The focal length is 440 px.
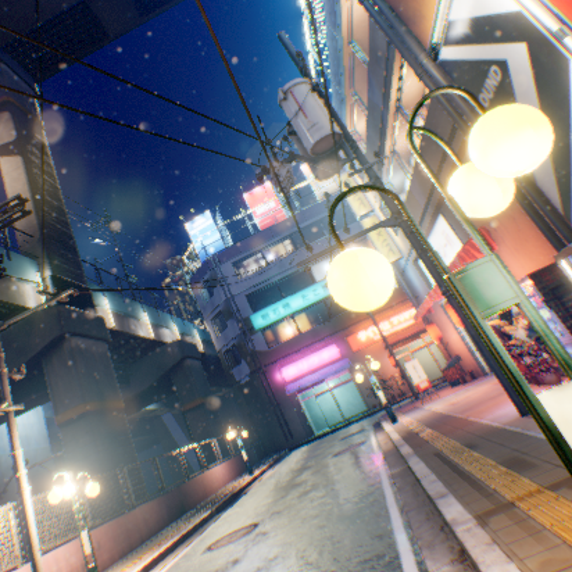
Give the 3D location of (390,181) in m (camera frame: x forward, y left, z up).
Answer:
(19.31, -4.36, 4.57)

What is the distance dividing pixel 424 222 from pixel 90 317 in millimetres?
14824

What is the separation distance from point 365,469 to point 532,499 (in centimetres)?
727

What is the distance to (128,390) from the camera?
30.5 m

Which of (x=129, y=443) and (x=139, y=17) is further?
(x=139, y=17)

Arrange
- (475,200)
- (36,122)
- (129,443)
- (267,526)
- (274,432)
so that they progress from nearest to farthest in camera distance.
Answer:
(475,200), (267,526), (129,443), (36,122), (274,432)

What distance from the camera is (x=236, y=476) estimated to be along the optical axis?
25.2m

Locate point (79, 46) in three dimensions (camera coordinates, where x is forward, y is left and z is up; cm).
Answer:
(2476, 1283, 1490)

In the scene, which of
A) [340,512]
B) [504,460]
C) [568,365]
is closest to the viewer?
[568,365]

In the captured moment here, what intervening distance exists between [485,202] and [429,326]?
20.3m

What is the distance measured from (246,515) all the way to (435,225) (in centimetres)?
1101

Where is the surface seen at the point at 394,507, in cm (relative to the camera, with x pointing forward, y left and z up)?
(720, -152, -319)

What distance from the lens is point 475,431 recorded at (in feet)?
29.4

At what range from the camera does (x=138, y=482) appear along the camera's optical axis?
1844 cm

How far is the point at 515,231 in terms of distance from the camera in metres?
10.7

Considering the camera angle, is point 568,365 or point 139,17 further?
point 139,17

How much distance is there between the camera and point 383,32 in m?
10.4

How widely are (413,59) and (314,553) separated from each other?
986 centimetres

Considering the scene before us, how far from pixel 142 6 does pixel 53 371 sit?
2169 centimetres

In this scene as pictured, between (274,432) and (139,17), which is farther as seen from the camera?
(274,432)

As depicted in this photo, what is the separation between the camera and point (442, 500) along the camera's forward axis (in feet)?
18.7

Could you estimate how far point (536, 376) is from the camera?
10862mm

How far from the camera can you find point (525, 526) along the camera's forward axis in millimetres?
4090
